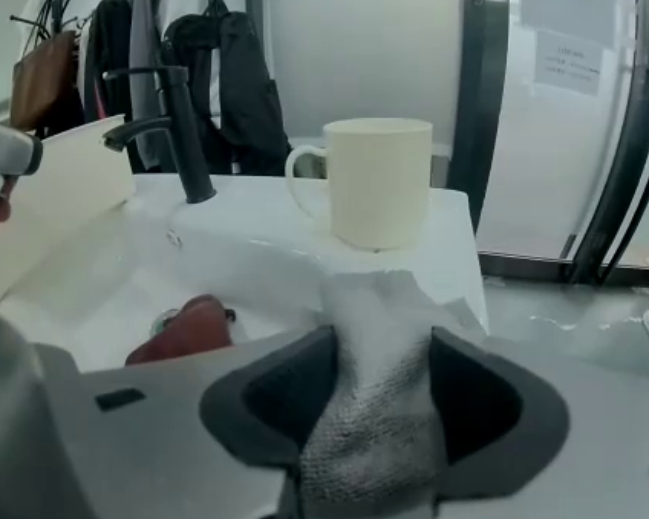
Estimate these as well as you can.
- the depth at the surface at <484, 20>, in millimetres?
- 394 millimetres
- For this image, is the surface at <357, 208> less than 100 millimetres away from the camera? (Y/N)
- N
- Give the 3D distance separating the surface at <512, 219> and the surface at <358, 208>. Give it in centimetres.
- 109.4 centimetres
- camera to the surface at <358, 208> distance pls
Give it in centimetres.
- 16.7 centimetres
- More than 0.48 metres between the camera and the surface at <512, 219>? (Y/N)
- Y
